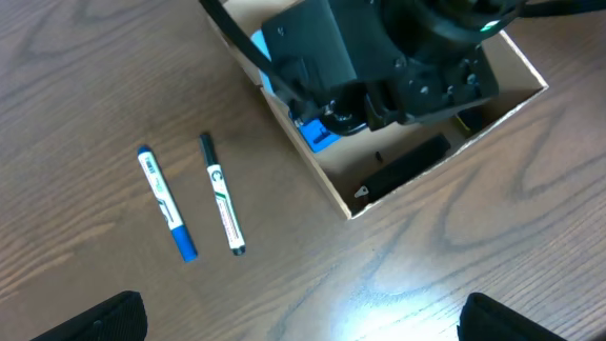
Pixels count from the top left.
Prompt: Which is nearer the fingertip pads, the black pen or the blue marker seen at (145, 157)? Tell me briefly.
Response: The black pen, it's closer.

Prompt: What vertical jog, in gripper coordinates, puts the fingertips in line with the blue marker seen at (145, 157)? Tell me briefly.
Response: It's 6.2 cm down in the gripper's frame.

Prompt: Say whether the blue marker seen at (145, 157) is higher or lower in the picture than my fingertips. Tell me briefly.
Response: In the picture, the blue marker seen at (145, 157) appears higher than the fingertips.

